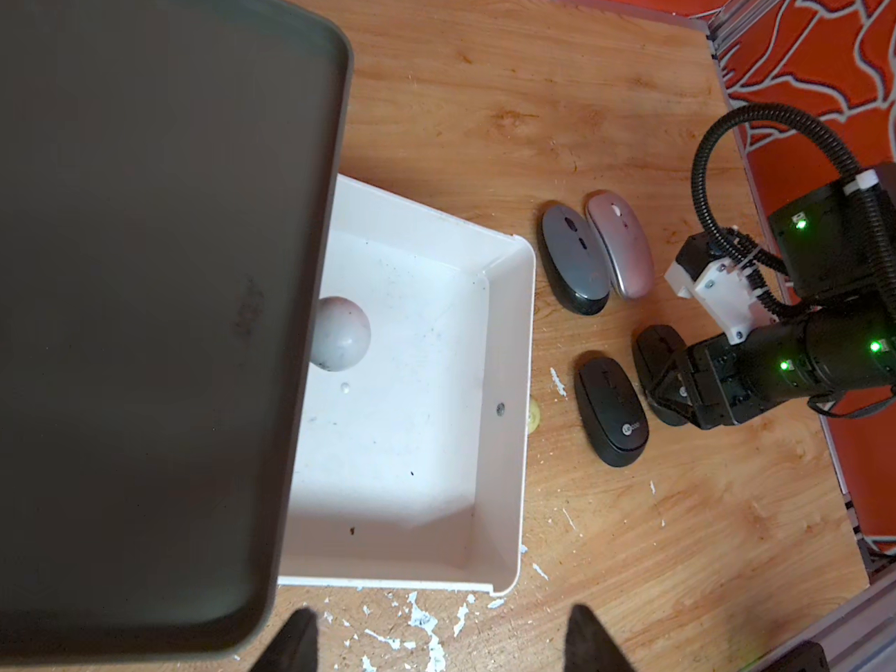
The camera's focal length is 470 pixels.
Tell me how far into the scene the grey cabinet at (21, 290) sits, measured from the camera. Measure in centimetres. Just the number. 12.7
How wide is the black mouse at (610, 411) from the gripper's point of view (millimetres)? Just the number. 60
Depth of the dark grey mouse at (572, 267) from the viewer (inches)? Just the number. 17.6
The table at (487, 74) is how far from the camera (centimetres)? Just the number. 48.5
